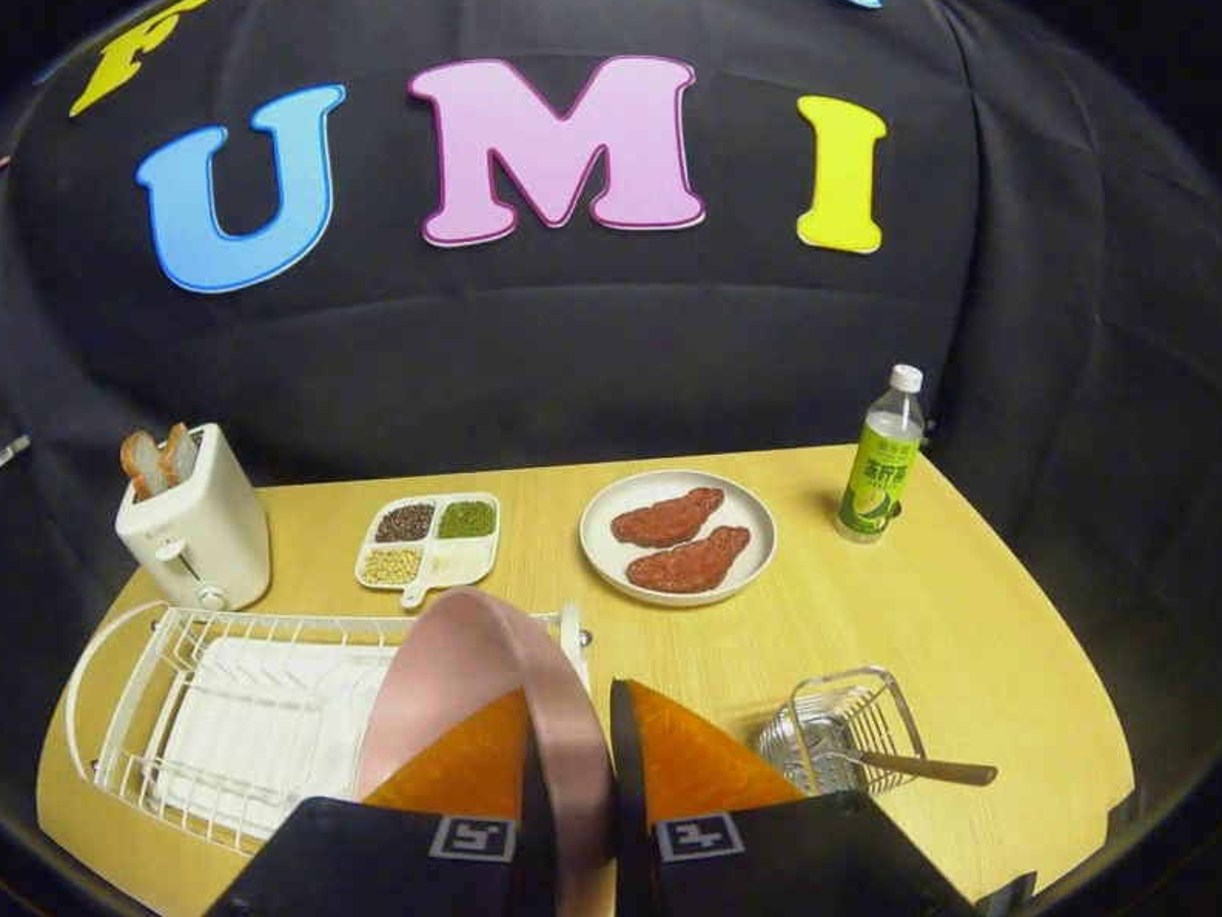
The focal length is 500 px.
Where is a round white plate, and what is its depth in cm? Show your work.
Location: (606, 552)
Opposite edges: (581, 538), (775, 538)
Size in the image = 775 - 581 = 194 px
True size ≈ 19.6 cm
Depth = focal length × true size / size in the image = 500 × 19.6 / 194 = 50.5 cm
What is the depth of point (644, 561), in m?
0.464
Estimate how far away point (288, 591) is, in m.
0.461
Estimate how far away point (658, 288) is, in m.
0.579
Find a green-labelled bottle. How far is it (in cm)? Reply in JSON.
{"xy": [880, 460], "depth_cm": 42.4}
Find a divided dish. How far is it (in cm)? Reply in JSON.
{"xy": [429, 544], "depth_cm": 50.1}
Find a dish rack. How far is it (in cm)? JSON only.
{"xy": [236, 717], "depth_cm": 31.3}
